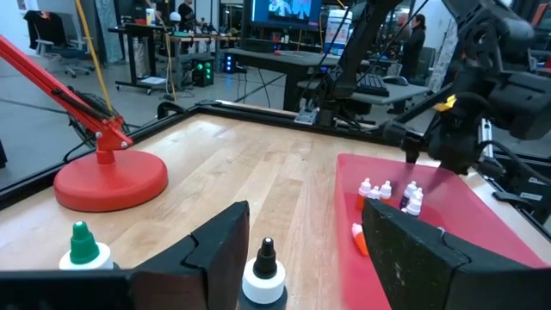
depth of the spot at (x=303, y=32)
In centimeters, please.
It's 153.7 centimeters away.

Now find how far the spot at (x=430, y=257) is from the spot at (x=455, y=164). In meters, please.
approx 0.400 meters

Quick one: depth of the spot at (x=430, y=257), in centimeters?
6.5 centimeters or so.

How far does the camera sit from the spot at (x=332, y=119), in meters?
Depth: 0.780 meters.

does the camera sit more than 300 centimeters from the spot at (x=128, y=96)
yes

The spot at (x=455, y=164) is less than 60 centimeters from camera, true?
yes

